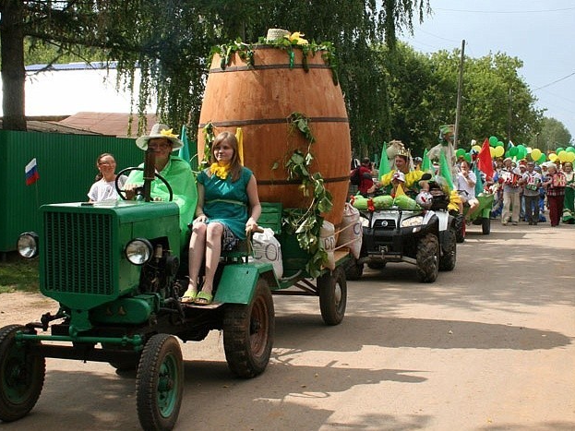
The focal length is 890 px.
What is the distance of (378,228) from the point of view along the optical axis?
1320cm

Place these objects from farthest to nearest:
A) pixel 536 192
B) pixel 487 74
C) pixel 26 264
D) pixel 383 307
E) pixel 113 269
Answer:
pixel 487 74
pixel 536 192
pixel 26 264
pixel 383 307
pixel 113 269

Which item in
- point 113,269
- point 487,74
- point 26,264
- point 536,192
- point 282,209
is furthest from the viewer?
point 487,74

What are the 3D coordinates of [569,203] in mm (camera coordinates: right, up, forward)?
(8276, 352, 26244)

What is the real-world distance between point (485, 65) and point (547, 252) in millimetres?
61206

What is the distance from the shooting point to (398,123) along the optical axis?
5079 centimetres

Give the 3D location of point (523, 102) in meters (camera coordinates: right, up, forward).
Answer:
(20.16, 9.61, 76.39)

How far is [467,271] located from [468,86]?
53.6m

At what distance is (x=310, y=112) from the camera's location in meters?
8.41

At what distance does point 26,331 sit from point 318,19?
1578cm

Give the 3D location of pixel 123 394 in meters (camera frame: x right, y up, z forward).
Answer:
(-1.21, -1.32, 6.59)

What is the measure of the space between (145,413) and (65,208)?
142cm

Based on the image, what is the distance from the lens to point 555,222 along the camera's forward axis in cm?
2508

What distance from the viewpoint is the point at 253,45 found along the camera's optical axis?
335 inches

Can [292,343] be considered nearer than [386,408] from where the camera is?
No

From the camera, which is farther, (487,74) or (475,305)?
(487,74)

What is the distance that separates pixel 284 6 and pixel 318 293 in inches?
488

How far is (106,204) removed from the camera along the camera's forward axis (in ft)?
19.8

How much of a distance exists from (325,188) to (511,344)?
230cm

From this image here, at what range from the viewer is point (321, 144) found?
8479mm

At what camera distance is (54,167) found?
16378 mm

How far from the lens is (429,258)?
12866mm

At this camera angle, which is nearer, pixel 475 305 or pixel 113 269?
pixel 113 269
